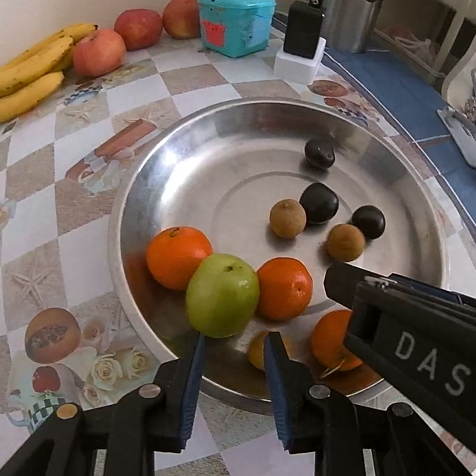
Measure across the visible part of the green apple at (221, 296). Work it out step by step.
True size ~ 3.5 cm
Endpoints: (190, 280), (253, 312)
Size in pixels = sqrt((253 - 190)**2 + (312 - 280)**2) = 71 px
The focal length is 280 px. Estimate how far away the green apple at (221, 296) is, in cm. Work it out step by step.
Distance from the camera = focal length * true size / size in pixels = 280 * 3.5 / 71 = 13.8 cm
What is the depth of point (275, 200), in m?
0.21
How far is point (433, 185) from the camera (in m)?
0.22
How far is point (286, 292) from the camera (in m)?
0.15
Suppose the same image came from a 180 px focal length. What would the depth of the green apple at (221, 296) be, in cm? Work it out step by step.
Distance from the camera = focal length * true size / size in pixels = 180 * 3.5 / 71 = 8.9 cm
